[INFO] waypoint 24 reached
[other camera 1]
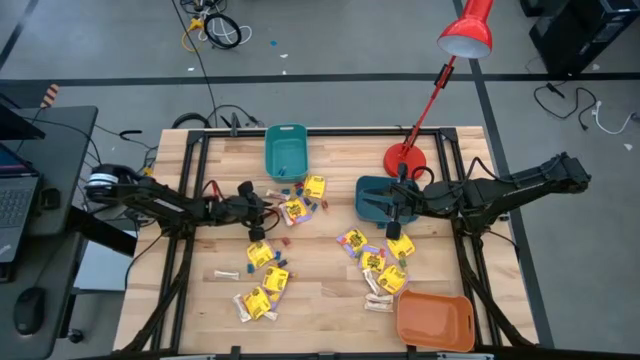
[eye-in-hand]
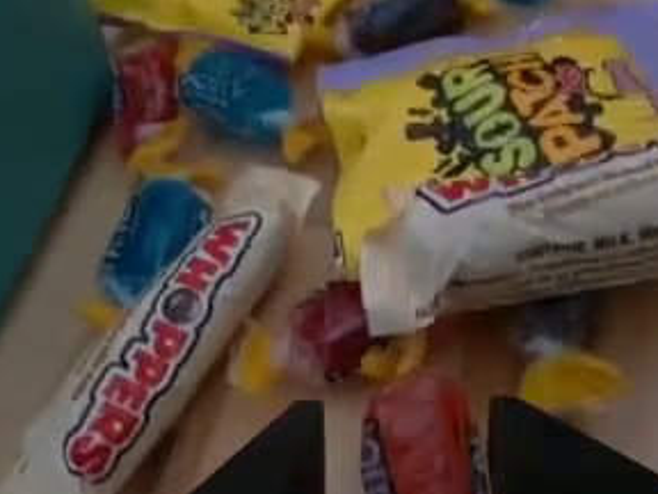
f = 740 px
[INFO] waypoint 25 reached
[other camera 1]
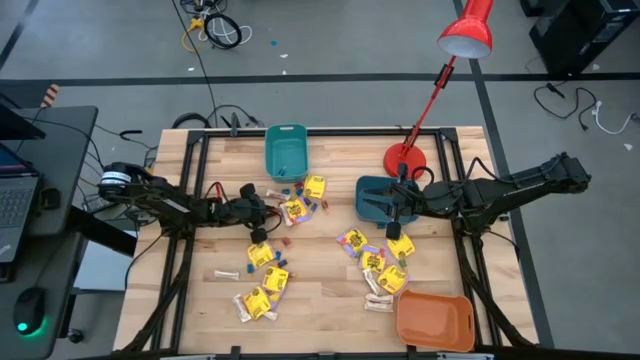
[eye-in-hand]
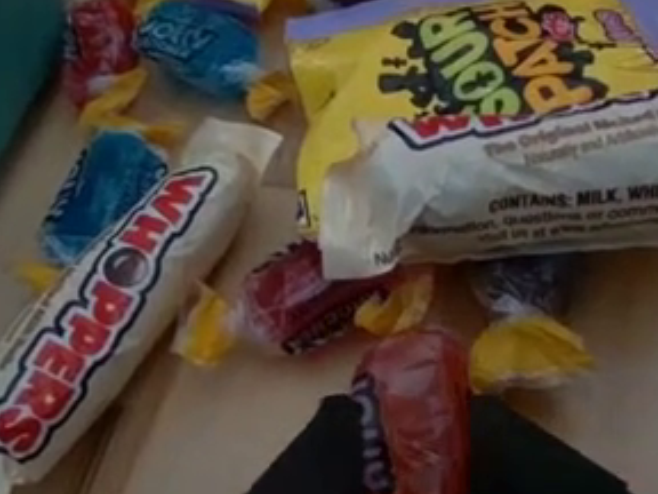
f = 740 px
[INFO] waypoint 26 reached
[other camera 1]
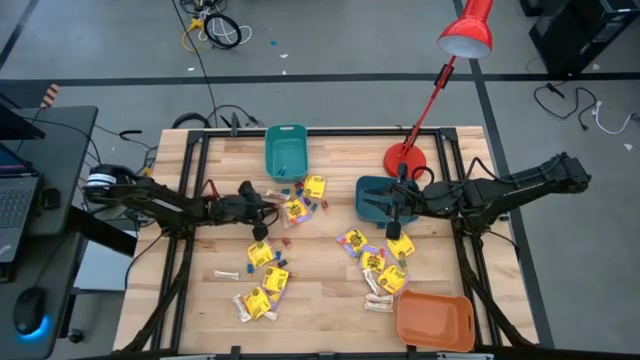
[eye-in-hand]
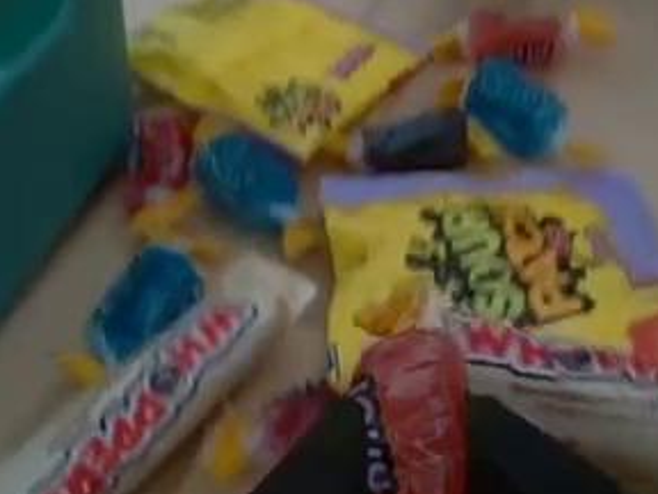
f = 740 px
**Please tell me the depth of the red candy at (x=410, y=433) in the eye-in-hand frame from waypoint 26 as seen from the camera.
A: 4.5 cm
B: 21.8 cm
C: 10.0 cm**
C

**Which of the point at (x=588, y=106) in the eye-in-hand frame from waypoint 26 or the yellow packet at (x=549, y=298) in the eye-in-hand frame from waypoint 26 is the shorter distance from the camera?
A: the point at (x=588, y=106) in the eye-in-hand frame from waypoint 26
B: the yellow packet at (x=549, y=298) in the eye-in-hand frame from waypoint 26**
B

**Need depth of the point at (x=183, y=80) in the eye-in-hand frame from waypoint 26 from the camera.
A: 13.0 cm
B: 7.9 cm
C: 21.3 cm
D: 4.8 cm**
C

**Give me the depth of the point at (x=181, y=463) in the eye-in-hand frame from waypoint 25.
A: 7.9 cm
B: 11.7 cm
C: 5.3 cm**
B

